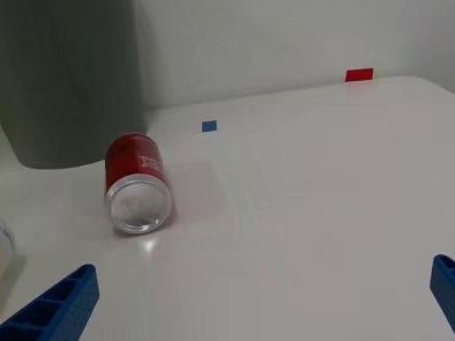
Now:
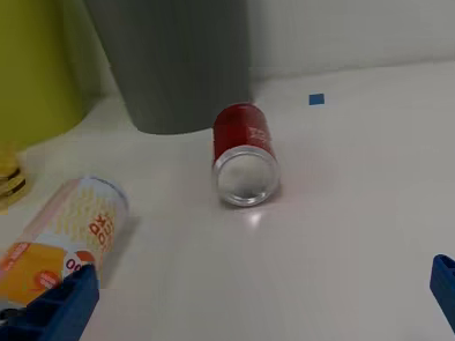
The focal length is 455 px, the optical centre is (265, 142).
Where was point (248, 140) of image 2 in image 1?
[140, 169]
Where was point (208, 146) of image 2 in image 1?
[99, 177]
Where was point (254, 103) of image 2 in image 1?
[145, 133]
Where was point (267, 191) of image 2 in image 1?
[161, 217]
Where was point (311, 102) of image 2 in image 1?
[203, 129]
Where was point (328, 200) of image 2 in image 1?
[220, 221]
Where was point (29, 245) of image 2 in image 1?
out of view
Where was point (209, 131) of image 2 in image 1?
[101, 163]
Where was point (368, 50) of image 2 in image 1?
[256, 78]
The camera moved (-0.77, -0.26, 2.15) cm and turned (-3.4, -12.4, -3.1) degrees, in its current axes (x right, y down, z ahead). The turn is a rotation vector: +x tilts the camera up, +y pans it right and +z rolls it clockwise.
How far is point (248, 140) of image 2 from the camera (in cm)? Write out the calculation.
In image 1: (140, 169)
Lens distortion: small
With the camera's turn undone = (140, 169) rotated by (3.4, 12.4, 3.1) degrees = (241, 137)
Parallax in x = 241 − 248 = -7 px, too small to triangulate
Depth by eye ≈ 35.2 cm
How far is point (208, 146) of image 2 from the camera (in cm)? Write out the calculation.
In image 1: (99, 177)
Lens distortion: small
With the camera's turn undone = (99, 177) rotated by (3.4, 12.4, 3.1) degrees = (203, 143)
Parallax in x = 203 − 208 = -5 px, too small to triangulate
Depth by eye ≈ 47.8 cm
